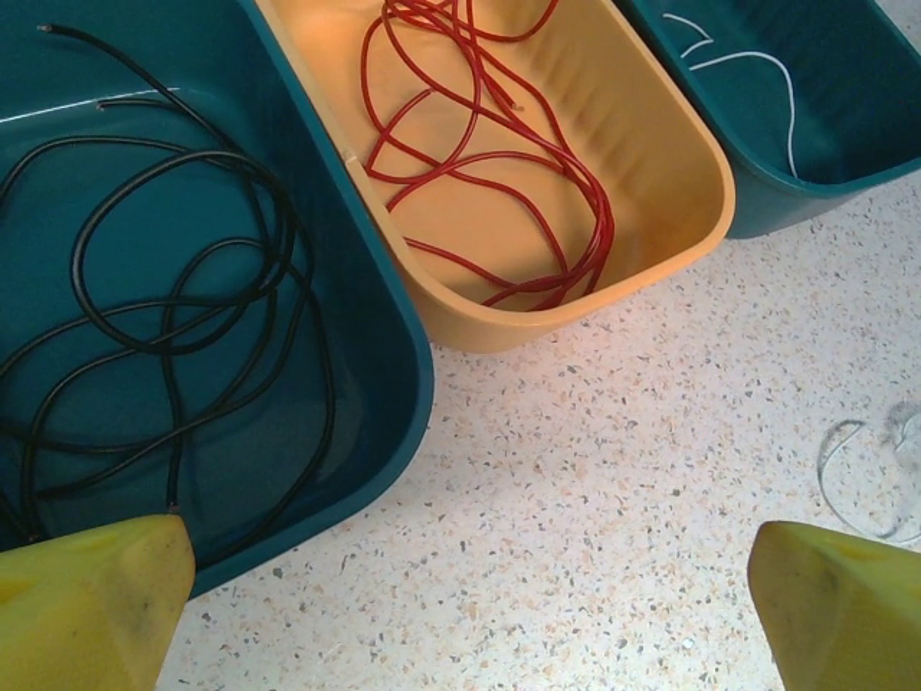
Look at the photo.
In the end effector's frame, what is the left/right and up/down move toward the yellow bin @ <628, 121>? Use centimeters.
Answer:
Right by 8.1 cm / up by 4.5 cm.
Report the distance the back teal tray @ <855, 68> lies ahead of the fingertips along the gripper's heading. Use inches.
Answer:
12.4 in.
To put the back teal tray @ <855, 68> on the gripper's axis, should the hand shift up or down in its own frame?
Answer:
Up.
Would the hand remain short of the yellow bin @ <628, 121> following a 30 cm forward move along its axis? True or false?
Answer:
False.
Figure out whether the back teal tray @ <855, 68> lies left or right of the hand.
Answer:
Right.
